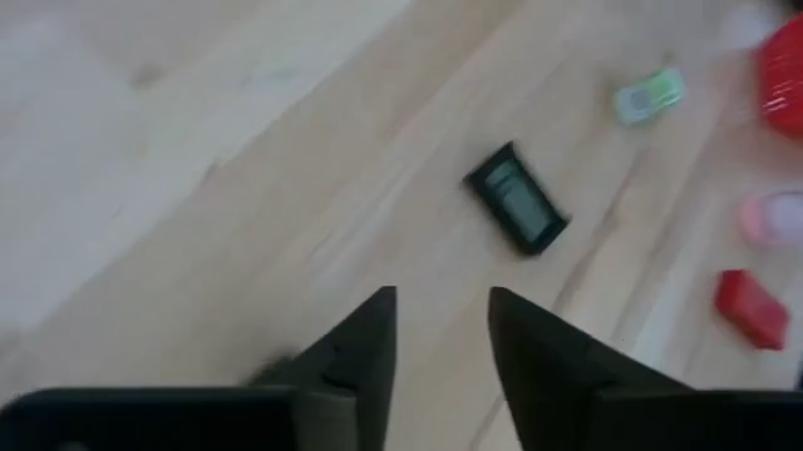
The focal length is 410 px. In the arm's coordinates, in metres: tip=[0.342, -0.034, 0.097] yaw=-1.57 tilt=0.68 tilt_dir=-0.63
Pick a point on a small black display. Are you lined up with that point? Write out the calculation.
Small black display: at (503, 183)
Spot straight below the gripper: (339, 303)
Offset right in the picture: about 0.088 m
Offset up in the picture: about 0.067 m
Picture right, in the arm's axes = (cos(yaw), sin(yaw)) = (cos(-1.57), sin(-1.57)) = (0.001, -1.000)
Picture up, in the arm's axes = (-sin(yaw), cos(yaw)) = (1.000, 0.001)
Move = offset right * picture right + offset up * picture up = 0.088 * (0.001, -1.000) + 0.067 * (1.000, 0.001) = (0.067, -0.088) m
New position = tip + move = (0.342, -0.034) + (0.067, -0.088) = (0.409, -0.122) m
Length of the move = sqrt(0.067^2 + (-0.088)^2) = 0.111 m
Lined up (within 0.02 m)? 0.111 >= 0.02, so no
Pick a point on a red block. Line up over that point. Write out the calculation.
Red block: at (750, 308)
Spot straight below the gripper: (339, 303)
Offset right in the picture: about 0.303 m
Offset up in the picture: about -0.005 m
Picture right, in the arm's axes = (cos(yaw), sin(yaw)) = (cos(-1.57), sin(-1.57)) = (0.001, -1.000)
Picture up, in the arm's axes = (-sin(yaw), cos(yaw)) = (1.000, 0.001)
Move = offset right * picture right + offset up * picture up = 0.303 * (0.001, -1.000) + (-0.005) * (1.000, 0.001) = (-0.005, -0.303) m
New position = tip + move = (0.342, -0.034) + (-0.005, -0.303) = (0.337, -0.337) m
Length of the move = sqrt((-0.005)^2 + (-0.303)^2) = 0.303 m
Lined up to begin with (within 0.02 m)? 0.303 >= 0.02, so no
